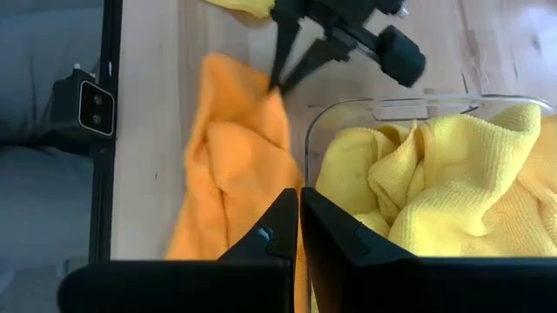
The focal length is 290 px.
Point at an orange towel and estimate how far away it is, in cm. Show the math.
Location: (240, 164)
Opposite edges: (185, 155), (301, 176)
Span in the image = sqrt((301 - 185)**2 + (176 - 155)**2) = 118 px
Physical span ~ 10.9 cm
Depth = focal length * physical span / span in the image = 290 * 10.9 / 118 = 26.8 cm
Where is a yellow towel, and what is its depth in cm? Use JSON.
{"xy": [447, 186], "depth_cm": 16.9}
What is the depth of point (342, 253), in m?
0.06
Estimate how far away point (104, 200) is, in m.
0.27
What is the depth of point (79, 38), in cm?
30.7
